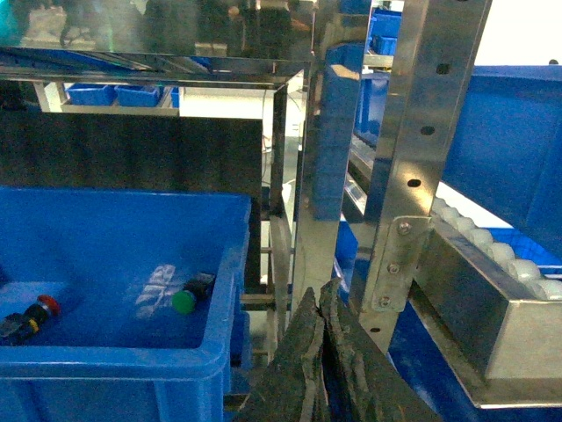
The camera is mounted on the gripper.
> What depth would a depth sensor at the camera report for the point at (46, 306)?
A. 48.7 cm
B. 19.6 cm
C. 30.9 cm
A
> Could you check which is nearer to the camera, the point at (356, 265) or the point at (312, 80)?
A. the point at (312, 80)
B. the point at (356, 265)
A
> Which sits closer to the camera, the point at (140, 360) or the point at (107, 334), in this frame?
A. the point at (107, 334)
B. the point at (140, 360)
B
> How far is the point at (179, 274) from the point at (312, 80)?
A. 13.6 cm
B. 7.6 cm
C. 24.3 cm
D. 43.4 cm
D
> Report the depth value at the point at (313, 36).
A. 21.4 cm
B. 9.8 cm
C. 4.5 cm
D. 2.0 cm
A
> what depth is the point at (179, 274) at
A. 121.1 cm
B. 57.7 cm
B
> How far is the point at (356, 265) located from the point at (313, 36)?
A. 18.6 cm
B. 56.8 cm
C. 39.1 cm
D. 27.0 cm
D
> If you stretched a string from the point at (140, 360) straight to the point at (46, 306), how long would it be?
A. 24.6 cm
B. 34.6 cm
B
